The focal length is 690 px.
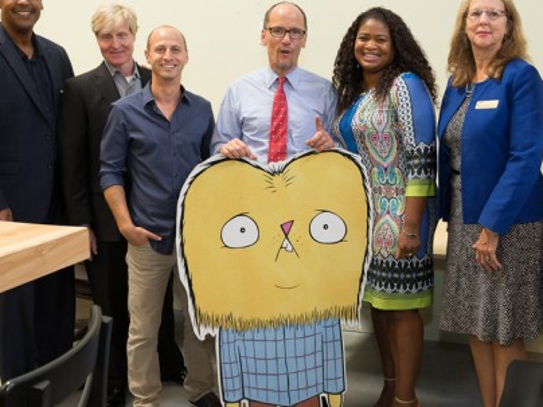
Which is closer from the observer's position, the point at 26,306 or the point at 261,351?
the point at 261,351

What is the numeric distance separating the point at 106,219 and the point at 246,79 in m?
0.85

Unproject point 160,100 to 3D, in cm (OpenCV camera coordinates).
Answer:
(-42, -40, 264)

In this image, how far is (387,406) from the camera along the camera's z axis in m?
2.79

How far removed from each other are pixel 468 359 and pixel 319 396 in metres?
1.40

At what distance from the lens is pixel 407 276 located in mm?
2448

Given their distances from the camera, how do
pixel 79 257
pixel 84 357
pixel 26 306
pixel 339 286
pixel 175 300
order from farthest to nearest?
pixel 175 300 > pixel 26 306 > pixel 339 286 > pixel 79 257 > pixel 84 357

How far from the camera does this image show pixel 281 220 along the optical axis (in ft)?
7.69

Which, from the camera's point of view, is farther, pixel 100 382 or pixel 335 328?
pixel 335 328

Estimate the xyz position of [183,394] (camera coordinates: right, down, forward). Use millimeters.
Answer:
(-393, 855, 3142)

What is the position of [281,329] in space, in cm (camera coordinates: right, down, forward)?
(4, 43, 238)

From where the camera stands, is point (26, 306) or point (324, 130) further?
point (26, 306)

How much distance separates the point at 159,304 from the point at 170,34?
104 cm

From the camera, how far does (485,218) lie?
218 cm

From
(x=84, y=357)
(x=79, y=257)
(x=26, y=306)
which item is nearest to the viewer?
(x=84, y=357)

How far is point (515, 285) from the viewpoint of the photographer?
2.26 m

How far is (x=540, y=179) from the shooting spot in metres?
2.25

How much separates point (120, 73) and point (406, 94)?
50.3 inches

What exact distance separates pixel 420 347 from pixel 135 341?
1106mm

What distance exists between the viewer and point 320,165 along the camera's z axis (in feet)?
7.66

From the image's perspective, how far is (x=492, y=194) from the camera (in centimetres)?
219

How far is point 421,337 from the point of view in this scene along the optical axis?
100 inches

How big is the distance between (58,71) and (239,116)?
0.92 m
